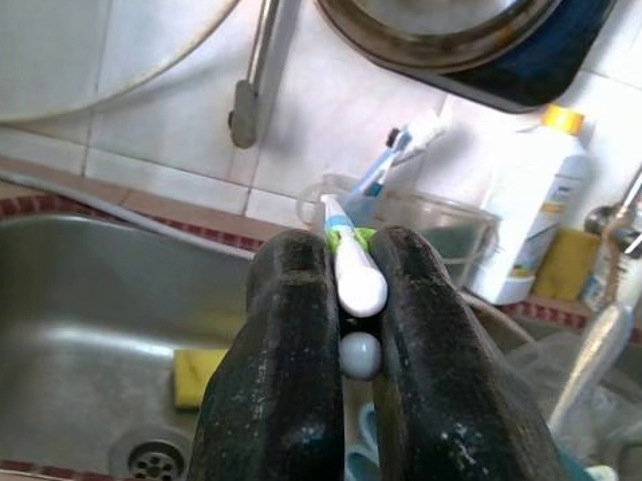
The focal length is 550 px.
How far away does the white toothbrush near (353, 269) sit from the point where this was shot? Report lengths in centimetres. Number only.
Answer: 8.4
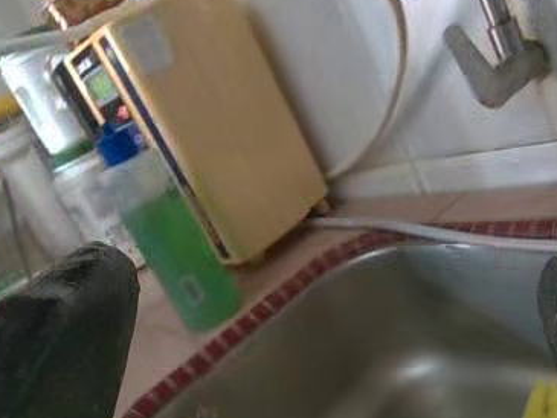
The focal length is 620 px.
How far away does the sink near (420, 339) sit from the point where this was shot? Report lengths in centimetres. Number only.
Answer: 58.8
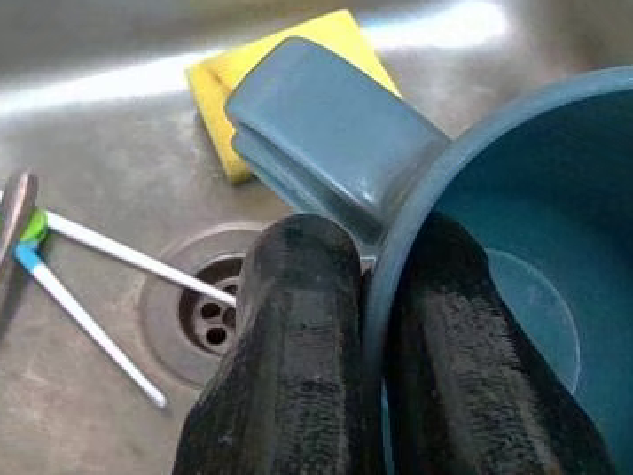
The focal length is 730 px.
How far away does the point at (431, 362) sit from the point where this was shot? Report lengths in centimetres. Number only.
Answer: 6.1
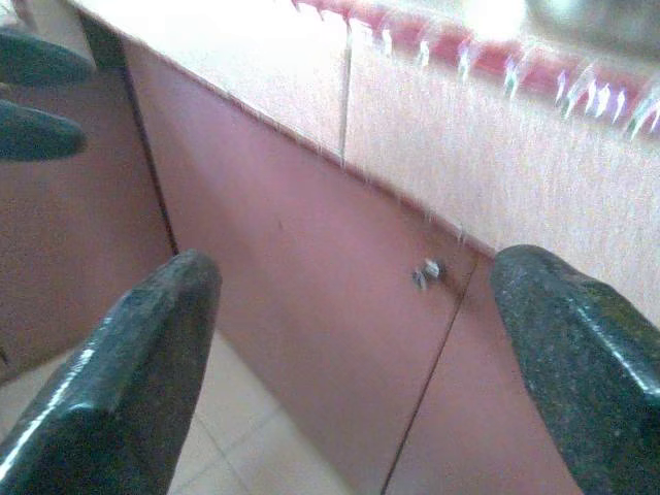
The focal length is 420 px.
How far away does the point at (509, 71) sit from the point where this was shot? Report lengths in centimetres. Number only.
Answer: 15.4
